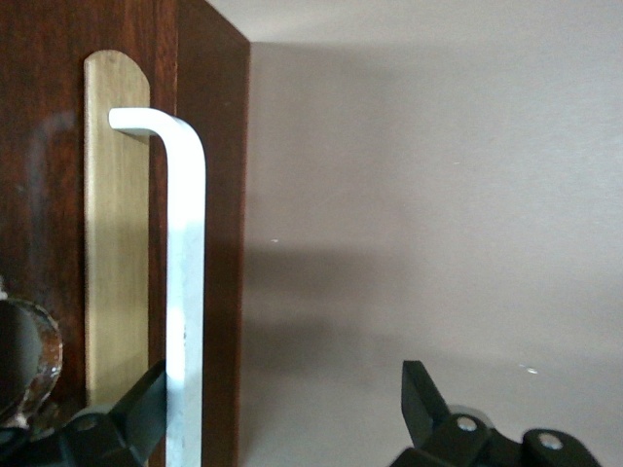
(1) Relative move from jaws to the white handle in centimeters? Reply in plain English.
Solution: About 3.4 cm to the left, 9.6 cm up and 3.1 cm back.
